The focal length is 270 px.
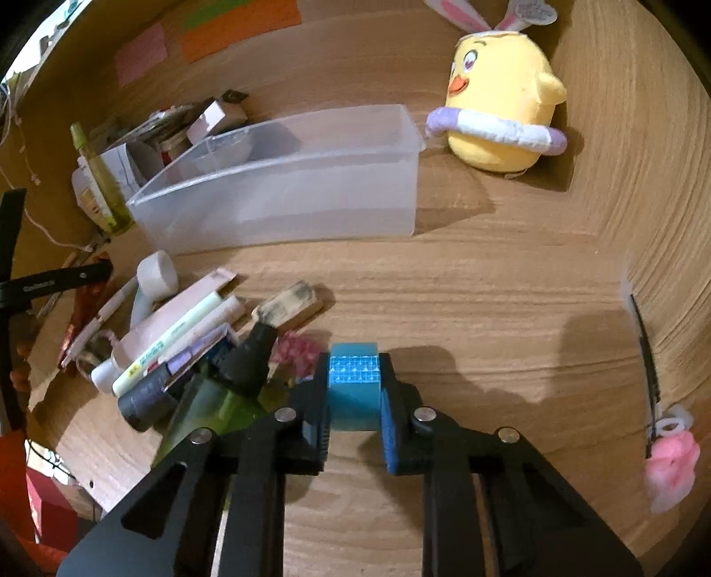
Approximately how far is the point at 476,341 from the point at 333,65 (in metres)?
0.391

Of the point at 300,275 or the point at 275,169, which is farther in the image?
the point at 300,275

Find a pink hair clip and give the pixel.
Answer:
(667, 457)

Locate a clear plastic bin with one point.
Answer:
(285, 195)

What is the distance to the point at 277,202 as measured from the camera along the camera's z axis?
0.188 metres

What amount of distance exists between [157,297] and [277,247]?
11.1 centimetres

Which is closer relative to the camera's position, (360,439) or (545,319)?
(360,439)

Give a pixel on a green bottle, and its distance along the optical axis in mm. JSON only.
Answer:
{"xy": [200, 413], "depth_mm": 96}

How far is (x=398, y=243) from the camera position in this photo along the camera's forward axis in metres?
0.201

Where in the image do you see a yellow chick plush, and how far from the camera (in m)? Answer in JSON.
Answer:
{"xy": [498, 116], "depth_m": 0.181}

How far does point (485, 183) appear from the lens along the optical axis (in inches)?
9.87

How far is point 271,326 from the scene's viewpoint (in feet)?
0.432

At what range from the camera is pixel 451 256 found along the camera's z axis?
18.4 centimetres

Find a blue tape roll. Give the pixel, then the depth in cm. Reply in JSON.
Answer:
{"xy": [353, 391], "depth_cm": 9.2}

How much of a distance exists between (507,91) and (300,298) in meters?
0.257

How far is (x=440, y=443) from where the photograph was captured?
0.062 meters

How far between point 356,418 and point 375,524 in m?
0.054

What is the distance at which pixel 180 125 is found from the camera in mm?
290

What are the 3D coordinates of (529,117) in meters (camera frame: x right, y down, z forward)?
(0.166, -0.164, 0.173)

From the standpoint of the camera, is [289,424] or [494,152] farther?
[494,152]

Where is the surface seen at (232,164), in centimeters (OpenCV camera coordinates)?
(-15.6, -17.3, 31.1)

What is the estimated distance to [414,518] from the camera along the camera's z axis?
8.5cm
